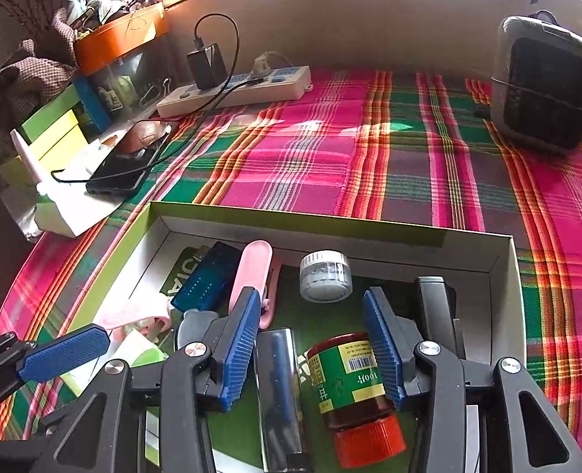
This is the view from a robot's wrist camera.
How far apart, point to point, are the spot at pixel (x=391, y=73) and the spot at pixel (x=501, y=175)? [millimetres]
260

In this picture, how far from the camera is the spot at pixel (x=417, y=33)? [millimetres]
318

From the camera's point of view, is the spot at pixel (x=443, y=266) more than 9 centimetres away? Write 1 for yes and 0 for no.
1

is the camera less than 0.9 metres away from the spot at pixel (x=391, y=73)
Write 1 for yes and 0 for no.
1

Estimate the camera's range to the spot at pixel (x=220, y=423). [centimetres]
12.1

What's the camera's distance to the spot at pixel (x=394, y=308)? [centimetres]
14.3

